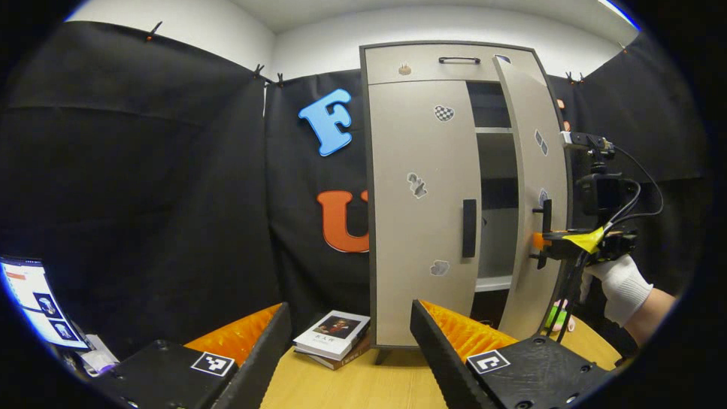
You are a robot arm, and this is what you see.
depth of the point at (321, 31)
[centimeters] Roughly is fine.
Roughly 133 centimeters
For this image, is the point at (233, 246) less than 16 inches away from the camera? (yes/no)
No
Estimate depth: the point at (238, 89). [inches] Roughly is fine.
Roughly 35 inches
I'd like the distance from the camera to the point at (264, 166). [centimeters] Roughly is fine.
Roughly 107 centimeters
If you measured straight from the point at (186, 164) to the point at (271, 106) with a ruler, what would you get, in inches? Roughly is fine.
Roughly 23 inches
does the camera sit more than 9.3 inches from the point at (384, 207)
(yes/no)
Yes
